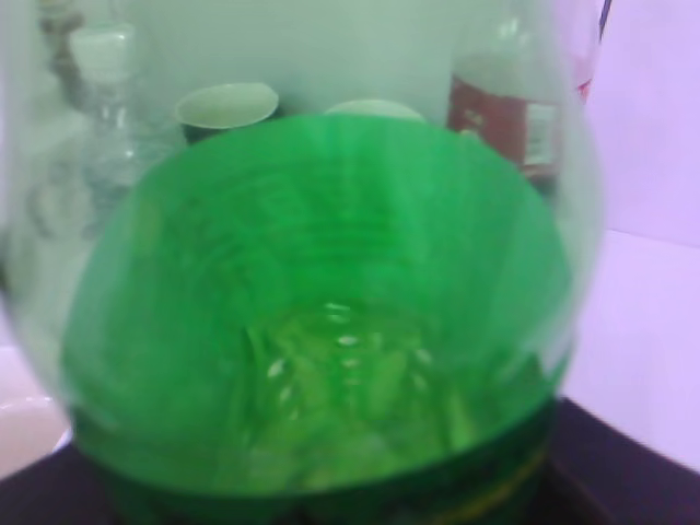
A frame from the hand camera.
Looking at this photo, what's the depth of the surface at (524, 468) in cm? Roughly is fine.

Roughly 6 cm.

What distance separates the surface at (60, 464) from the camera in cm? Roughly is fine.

Roughly 7 cm.

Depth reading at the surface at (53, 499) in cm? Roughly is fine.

Roughly 6 cm.

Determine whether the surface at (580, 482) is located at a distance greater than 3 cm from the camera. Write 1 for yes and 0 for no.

1

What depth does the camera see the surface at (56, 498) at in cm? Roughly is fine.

Roughly 6 cm.

